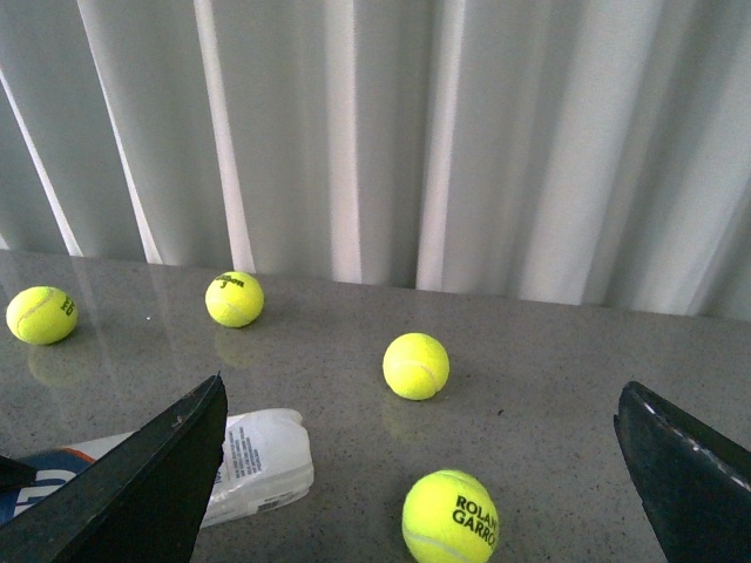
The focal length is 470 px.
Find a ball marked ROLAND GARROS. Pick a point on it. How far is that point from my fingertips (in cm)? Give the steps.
Where the fingertips would meet: pixel (412, 392), depth ≈ 10.0 cm
Ball marked ROLAND GARROS: pixel (450, 519), depth ≈ 30.0 cm
Forward = object depth − fingertip depth = 30.0 − 10.0 = 20.0 cm
Right of the fingertips ≈ 4.0 cm
Down from the fingertips ≈ 12.7 cm
Distance = √(forward² + right² + down²) = √(20.0² + 4.0² + 12.7²) = 24.0 cm
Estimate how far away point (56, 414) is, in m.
0.45
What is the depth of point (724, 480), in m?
0.07
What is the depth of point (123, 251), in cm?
74.4
